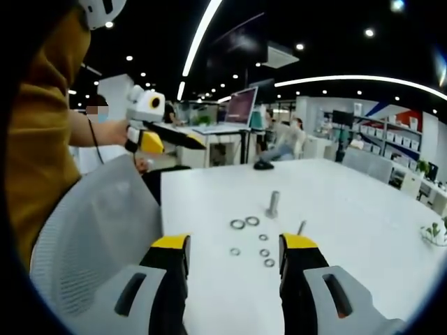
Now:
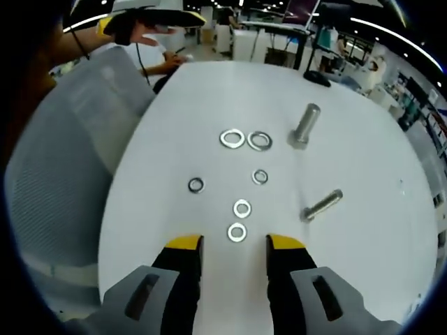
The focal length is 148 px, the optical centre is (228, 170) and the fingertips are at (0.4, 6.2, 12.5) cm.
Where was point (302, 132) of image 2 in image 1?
[272, 208]
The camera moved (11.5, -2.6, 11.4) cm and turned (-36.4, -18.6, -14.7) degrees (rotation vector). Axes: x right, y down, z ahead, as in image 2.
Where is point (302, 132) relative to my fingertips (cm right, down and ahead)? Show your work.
Match in image 1: (272, 208)
Lens distortion: too large to triangulate
Depth ≈ 17.6 cm
Right of the camera ≈ 9.8 cm
Down from the camera ≈ -5.1 cm
Offset = (right, down, depth) − fingertips = (9.8, -5.1, 17.6) − (0.4, 6.2, 12.5) = (9.4, -11.3, 5.1) cm
Between the fingers? no
